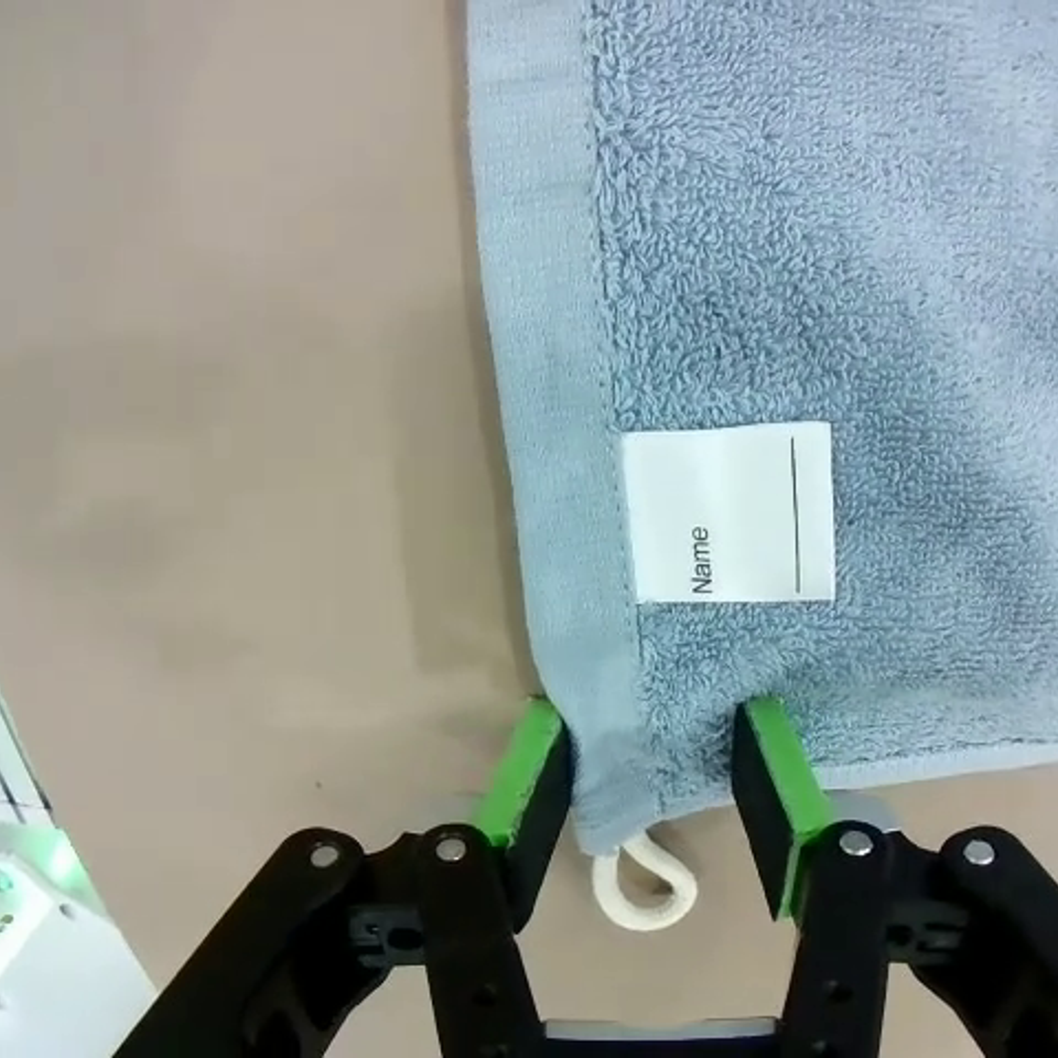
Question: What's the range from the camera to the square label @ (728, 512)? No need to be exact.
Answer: 5 inches.

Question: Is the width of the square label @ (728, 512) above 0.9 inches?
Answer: Yes.

